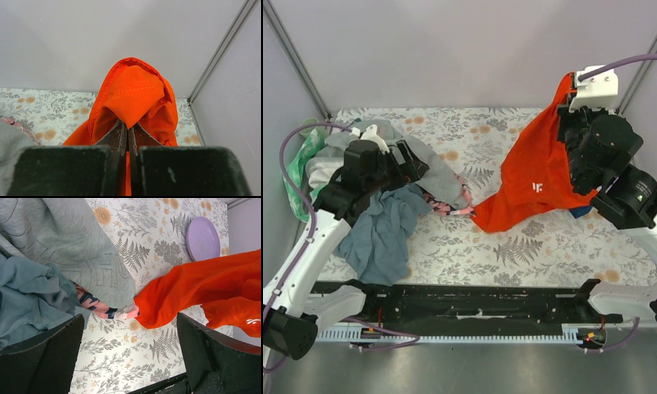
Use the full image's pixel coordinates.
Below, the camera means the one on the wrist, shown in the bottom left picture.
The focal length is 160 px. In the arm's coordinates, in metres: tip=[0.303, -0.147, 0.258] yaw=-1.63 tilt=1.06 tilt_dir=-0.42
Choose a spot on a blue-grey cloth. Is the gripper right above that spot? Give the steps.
Blue-grey cloth: pixel (28, 296)
Where the gripper would land: (73, 314)
Offset right in the image ~ -0.082 m
Offset up in the image ~ 0.022 m
Image right, in the arm's axes = (cos(yaw), sin(yaw)) = (cos(-1.63), sin(-1.63)) = (-0.059, -0.998)
Image up, in the arm's axes = (-sin(yaw), cos(yaw)) = (0.998, -0.059)
Move = offset right * image right + offset up * image up = -0.082 * (-0.059, -0.998) + 0.022 * (0.998, -0.059) = (0.027, 0.081) m
Goal = tip + move = (0.303, -0.147) + (0.027, 0.081) = (0.330, -0.066) m
Distance to move = sqrt(0.027**2 + 0.081**2) = 0.085 m
Lined up (within 0.02 m)? 0.085 >= 0.02, so no
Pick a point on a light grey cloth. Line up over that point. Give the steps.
Light grey cloth: pixel (74, 243)
Where the gripper would land: (73, 314)
Offset right in the image ~ -0.024 m
Offset up in the image ~ 0.119 m
Image right, in the arm's axes = (cos(yaw), sin(yaw)) = (cos(-1.63), sin(-1.63)) = (-0.059, -0.998)
Image up, in the arm's axes = (-sin(yaw), cos(yaw)) = (0.998, -0.059)
Move = offset right * image right + offset up * image up = -0.024 * (-0.059, -0.998) + 0.119 * (0.998, -0.059) = (0.120, 0.017) m
Goal = tip + move = (0.303, -0.147) + (0.120, 0.017) = (0.423, -0.130) m
Distance to move = sqrt(0.120**2 + 0.017**2) = 0.121 m
Lined up before the move (within 0.02 m)? 0.121 >= 0.02, so no
